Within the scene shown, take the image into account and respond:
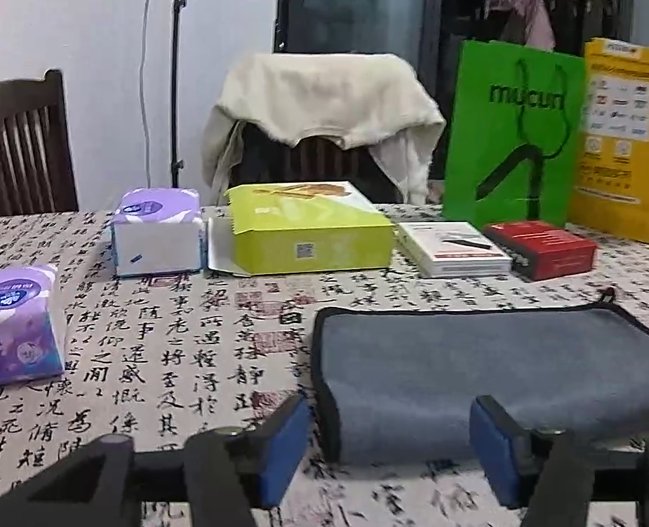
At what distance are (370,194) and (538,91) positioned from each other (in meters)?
0.92

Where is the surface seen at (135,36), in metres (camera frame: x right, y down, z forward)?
(-0.691, -0.804, 1.661)

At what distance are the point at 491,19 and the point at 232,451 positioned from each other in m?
3.47

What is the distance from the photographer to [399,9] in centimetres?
205.8

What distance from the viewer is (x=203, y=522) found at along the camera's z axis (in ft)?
0.22

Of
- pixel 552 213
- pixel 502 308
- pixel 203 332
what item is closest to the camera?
pixel 203 332

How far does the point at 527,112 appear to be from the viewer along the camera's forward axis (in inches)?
26.08

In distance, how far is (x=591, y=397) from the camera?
0.992 feet

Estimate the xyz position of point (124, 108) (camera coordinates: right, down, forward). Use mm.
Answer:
(-719, -544, 1710)

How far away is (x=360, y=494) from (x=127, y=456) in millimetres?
213

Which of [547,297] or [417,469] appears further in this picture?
[547,297]

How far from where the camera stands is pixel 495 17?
2.96 meters

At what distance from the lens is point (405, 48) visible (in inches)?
83.96

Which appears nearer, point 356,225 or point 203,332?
point 203,332

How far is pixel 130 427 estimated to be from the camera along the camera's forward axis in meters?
0.32

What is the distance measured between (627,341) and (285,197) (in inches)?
16.74

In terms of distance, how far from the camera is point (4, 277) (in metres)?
0.37

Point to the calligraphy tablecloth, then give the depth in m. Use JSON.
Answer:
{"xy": [184, 345], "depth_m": 0.419}
